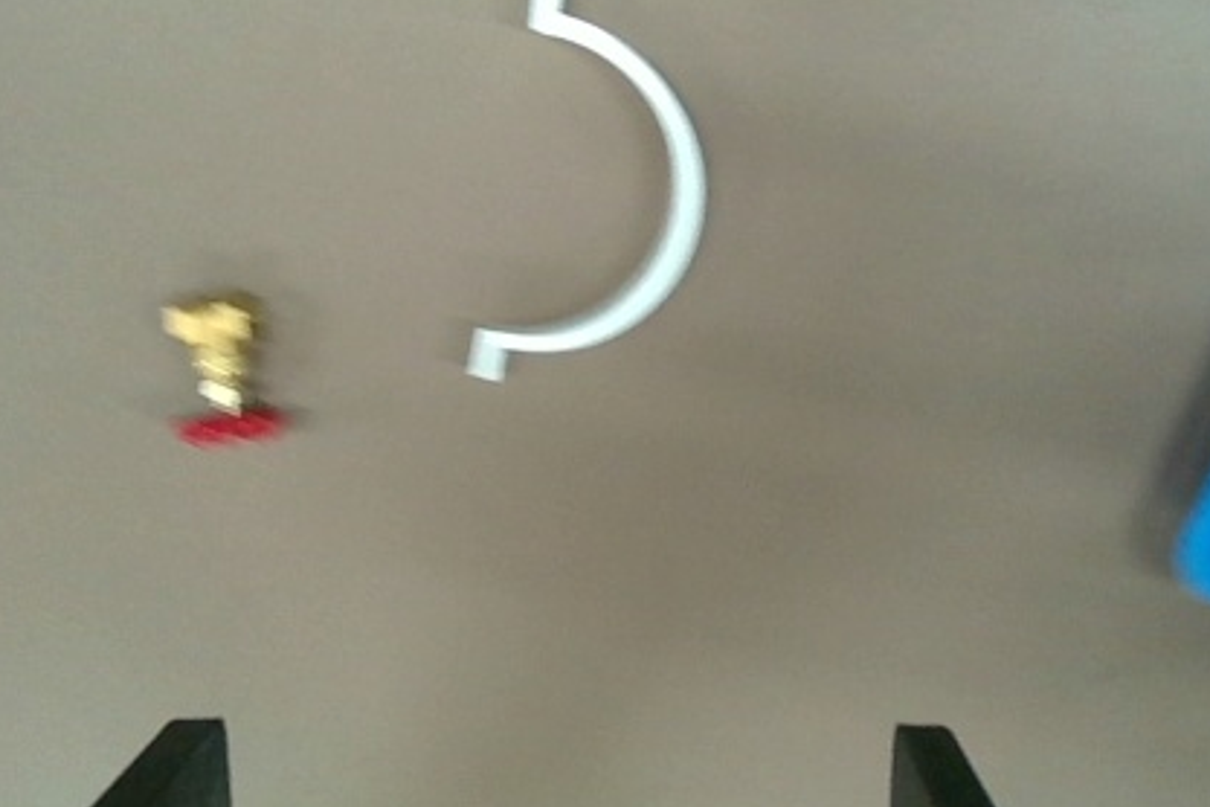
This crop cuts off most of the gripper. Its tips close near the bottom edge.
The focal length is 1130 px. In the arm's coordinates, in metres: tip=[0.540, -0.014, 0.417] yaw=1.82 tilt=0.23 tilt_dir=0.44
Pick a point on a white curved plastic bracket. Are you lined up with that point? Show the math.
White curved plastic bracket: at (663, 268)
Where the gripper would land: (570, 223)
Error right in the picture ≈ 0.045 m
Error up in the picture ≈ -0.019 m
Picture right, in the arm's axes = (cos(yaw), sin(yaw)) = (cos(1.82), sin(1.82)) = (-0.247, 0.969)
Picture up, in the arm's axes = (-sin(yaw), cos(yaw)) = (-0.969, -0.247)
Move = error right · picture right + error up · picture up = 0.045 · (-0.247, 0.969) + (-0.019) · (-0.969, -0.247) = (0.007, 0.048) m
Target = tip + move = (0.540, -0.014) + (0.007, 0.048) = (0.547, 0.034) m
Length of the move = √(0.007² + 0.048²) = 0.049 m
Lined up (within 0.02 m)? 0.049 ≥ 0.02, so no
